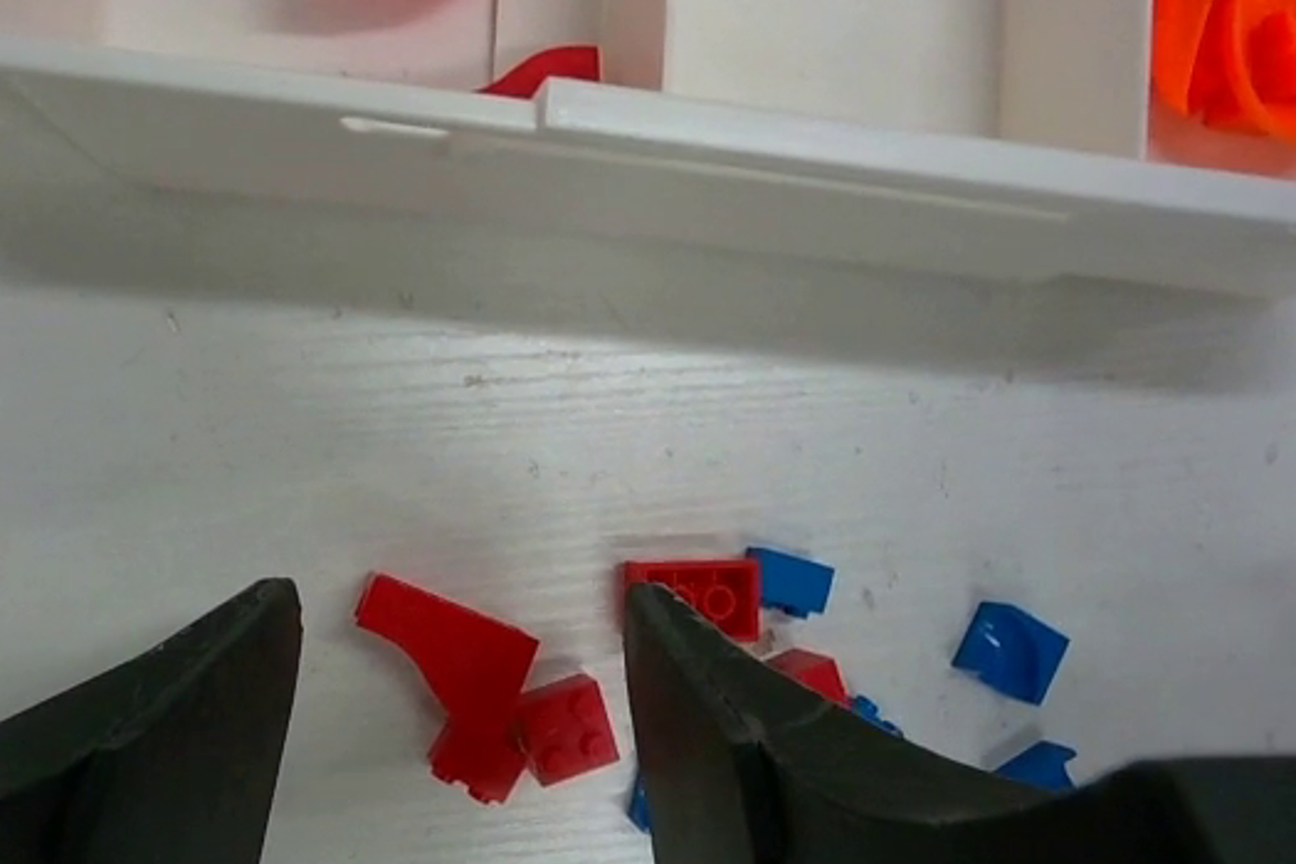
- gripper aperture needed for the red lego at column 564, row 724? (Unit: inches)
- 0.6 inches
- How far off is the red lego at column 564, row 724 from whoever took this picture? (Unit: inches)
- 7.1 inches
